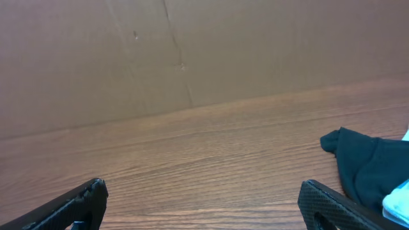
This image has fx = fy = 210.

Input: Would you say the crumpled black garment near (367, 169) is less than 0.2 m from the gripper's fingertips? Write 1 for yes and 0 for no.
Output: 0
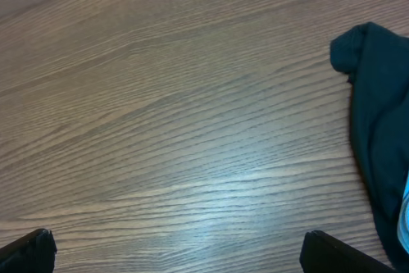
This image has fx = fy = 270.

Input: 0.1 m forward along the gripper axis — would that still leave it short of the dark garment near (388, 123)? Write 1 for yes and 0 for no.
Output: 1
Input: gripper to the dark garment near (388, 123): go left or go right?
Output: right
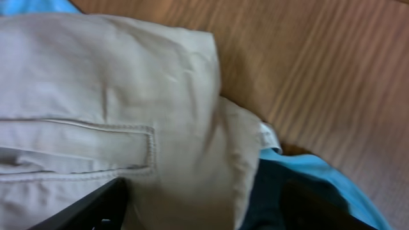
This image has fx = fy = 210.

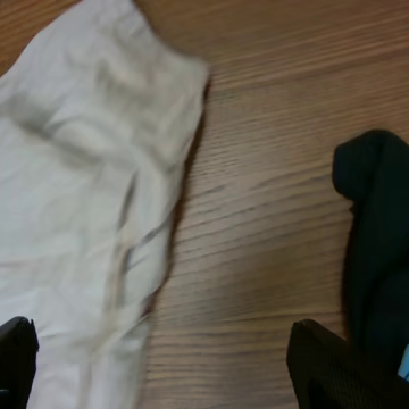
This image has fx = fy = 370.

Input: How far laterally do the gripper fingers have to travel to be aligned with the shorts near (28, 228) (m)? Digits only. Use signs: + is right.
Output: -0.131
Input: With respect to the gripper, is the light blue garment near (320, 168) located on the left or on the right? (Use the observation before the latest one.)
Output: right
